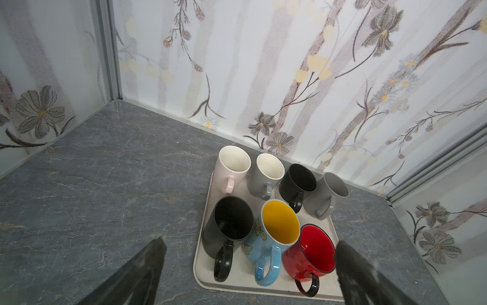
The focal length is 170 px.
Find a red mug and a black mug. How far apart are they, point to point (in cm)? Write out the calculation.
Red mug: pixel (308, 262), depth ≈ 31.5 cm
Black mug: pixel (290, 194), depth ≈ 44.3 cm
Difference in the image plane ≈ 8.7 cm
Depth difference = 44.3 - 31.5 = 12.8 cm
Straight-line distance = √(difference in the image plane² + depth difference²) = √(8.7² + 12.8²) = 15.5 cm
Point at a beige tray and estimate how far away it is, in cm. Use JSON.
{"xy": [241, 281], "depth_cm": 32.7}
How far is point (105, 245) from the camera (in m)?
0.290
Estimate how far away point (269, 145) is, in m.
0.665
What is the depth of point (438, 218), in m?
0.609
